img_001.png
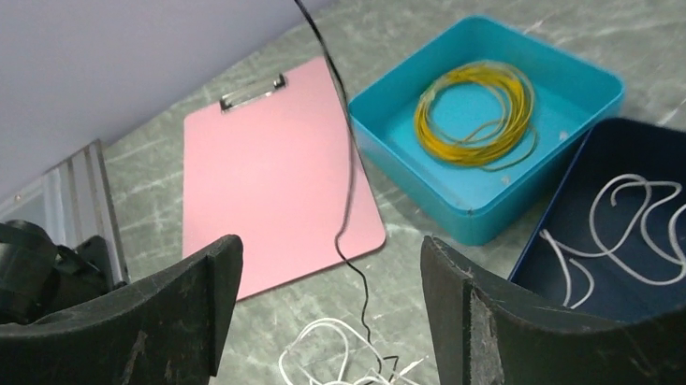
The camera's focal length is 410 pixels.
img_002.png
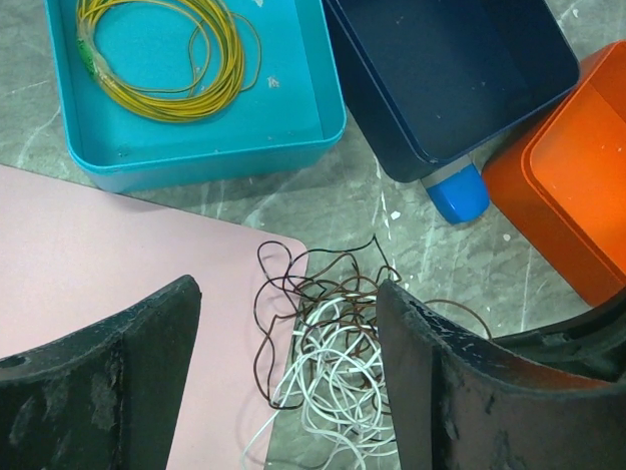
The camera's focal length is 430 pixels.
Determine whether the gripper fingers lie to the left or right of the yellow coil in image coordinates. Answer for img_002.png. right
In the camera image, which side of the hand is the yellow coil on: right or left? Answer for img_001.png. right
